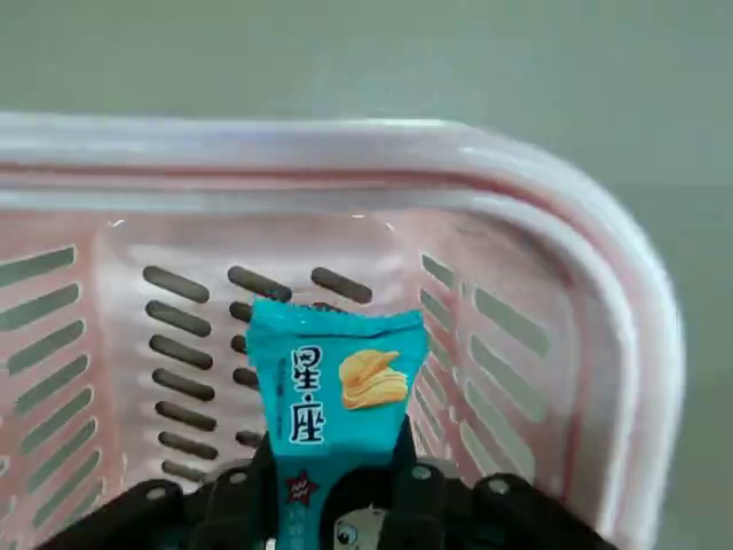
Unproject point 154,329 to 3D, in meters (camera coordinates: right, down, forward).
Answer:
(-0.108, 0.026, 0.223)

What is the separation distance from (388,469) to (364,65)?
173 millimetres

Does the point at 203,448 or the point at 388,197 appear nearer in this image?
the point at 388,197

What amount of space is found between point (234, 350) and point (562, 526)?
179 mm

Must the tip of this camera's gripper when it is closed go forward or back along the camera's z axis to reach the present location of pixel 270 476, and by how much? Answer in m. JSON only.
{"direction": "back", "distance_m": 0.033}

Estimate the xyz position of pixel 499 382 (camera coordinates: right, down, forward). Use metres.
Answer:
(0.039, 0.031, 0.130)

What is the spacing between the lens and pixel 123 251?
211 mm

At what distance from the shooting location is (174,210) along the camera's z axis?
0.225 ft

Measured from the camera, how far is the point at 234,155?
0.066 metres

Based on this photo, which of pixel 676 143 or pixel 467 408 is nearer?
pixel 467 408

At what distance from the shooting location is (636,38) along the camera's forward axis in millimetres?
214

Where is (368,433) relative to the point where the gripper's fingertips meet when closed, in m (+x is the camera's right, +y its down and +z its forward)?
(0.009, -0.010, -0.029)

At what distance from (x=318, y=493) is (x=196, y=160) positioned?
0.308 feet

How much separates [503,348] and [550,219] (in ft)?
0.208

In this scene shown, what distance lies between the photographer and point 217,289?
221mm

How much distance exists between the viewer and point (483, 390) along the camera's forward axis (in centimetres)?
14.1

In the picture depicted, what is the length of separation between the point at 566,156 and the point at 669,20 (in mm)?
78

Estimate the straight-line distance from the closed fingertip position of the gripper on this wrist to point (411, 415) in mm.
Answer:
79

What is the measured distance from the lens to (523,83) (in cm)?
21.4

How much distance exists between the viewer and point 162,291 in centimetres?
21.9

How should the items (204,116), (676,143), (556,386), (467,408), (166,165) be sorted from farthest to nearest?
1. (676,143)
2. (204,116)
3. (467,408)
4. (556,386)
5. (166,165)

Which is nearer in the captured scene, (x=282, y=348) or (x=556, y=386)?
(x=556, y=386)

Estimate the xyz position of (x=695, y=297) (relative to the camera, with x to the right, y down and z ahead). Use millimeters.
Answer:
(187, 12, 250)

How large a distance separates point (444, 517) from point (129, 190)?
85 mm

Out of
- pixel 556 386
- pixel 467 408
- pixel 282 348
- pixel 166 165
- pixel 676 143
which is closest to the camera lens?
pixel 166 165

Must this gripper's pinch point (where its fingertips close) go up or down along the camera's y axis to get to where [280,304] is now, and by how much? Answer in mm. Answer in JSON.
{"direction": "up", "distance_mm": 47}

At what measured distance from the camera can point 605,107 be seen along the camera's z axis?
0.724 feet
